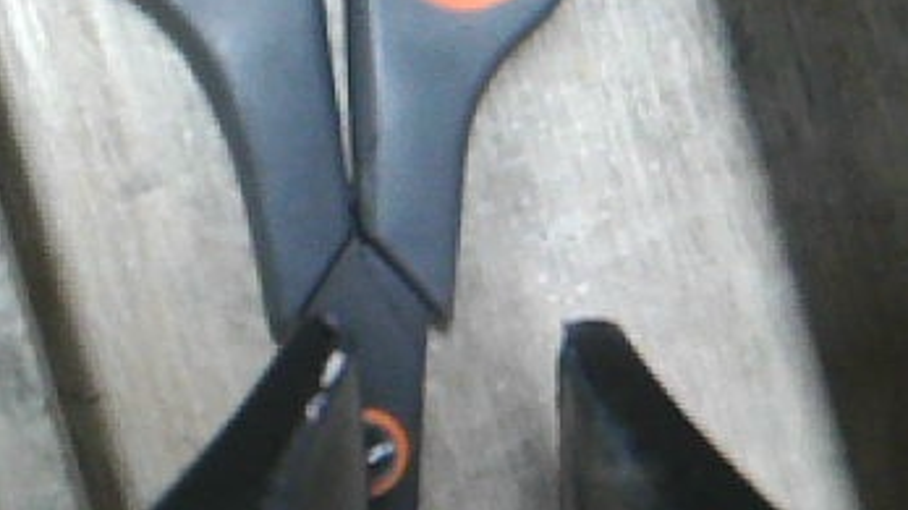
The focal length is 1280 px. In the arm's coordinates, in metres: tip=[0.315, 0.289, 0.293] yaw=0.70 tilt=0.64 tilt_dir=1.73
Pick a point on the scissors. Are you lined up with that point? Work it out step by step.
Scissors: at (378, 124)
Spot straight below the gripper: (348, 388)
Error right in the picture ≈ 0.003 m
Error up in the picture ≈ 0.031 m
Picture right, in the arm's axes = (cos(yaw), sin(yaw)) = (cos(0.70), sin(0.70)) = (0.765, 0.644)
Picture up, in the arm's axes = (-sin(yaw), cos(yaw)) = (-0.644, 0.765)
Move = error right * picture right + error up * picture up = 0.003 * (0.765, 0.644) + 0.031 * (-0.644, 0.765) = (-0.018, 0.026) m
Goal = tip + move = (0.315, 0.289) + (-0.018, 0.026) = (0.297, 0.315) m
Distance to move = sqrt((-0.018)^2 + 0.026^2) = 0.032 m
Lined up (within 0.02 m)? 0.032 >= 0.02, so no
